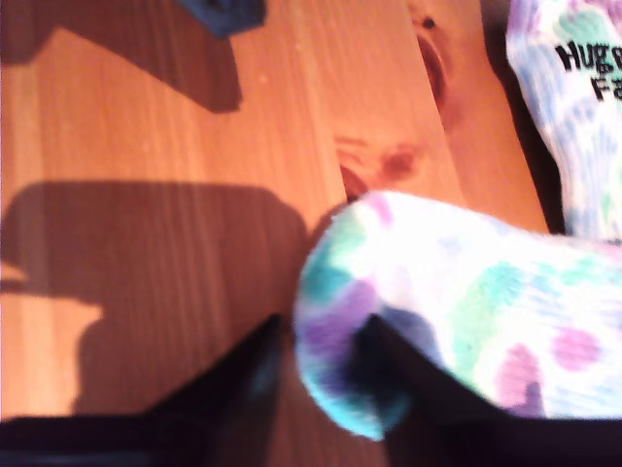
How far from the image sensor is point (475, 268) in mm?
152

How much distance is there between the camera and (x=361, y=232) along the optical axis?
124 millimetres

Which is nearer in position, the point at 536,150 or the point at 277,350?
the point at 277,350

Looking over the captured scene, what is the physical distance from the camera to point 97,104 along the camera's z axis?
0.143 meters

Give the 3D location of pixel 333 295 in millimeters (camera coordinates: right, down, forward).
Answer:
(5, 17, 120)

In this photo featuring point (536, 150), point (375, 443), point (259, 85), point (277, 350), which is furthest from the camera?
point (536, 150)

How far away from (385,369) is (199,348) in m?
0.057

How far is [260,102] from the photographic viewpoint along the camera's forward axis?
6.23 inches

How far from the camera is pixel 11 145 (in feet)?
0.434

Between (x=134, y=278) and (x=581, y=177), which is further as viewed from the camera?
(x=581, y=177)

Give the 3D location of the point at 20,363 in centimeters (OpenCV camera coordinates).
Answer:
(-7.9, 3.5, 11.8)

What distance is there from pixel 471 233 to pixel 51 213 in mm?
132

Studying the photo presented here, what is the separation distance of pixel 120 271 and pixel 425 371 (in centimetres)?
9.1

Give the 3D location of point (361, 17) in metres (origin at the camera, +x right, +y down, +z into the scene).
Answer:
(0.018, -0.088, 0.181)

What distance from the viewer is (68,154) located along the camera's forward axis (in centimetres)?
13.6

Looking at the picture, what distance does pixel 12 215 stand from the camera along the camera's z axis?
0.127m

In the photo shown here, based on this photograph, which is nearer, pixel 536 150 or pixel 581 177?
pixel 581 177

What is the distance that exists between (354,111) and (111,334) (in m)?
0.112

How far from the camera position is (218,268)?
0.456 feet

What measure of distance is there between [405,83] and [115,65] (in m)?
0.107

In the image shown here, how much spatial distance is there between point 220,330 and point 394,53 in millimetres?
128

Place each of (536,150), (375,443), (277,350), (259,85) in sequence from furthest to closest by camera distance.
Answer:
(536,150) → (259,85) → (375,443) → (277,350)

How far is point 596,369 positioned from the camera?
0.145 m
